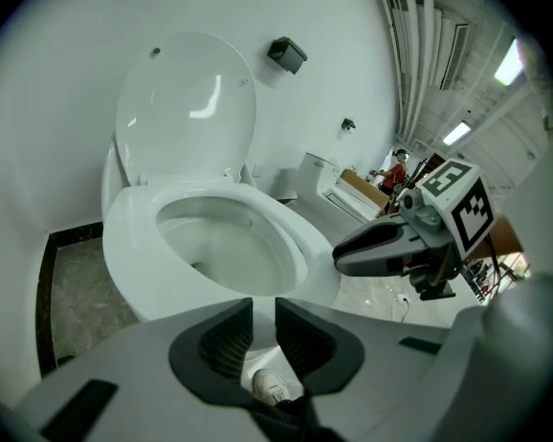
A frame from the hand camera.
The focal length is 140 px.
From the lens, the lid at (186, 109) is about 26.9 cm away.
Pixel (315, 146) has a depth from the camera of 126.9 cm.
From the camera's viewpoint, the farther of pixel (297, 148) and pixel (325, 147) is pixel (325, 147).
